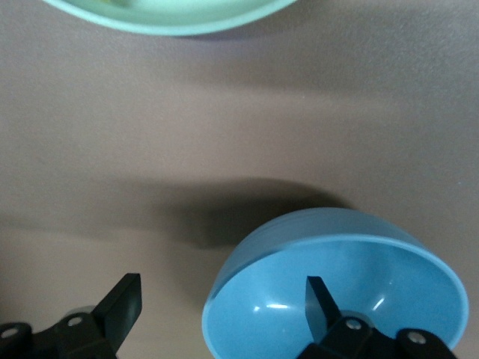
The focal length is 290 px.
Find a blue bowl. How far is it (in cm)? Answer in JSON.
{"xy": [379, 274], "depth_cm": 18.6}
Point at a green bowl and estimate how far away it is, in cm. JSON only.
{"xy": [172, 18], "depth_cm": 11.7}
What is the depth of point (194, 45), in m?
0.139
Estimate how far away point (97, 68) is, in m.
0.145
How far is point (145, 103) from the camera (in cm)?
15.3
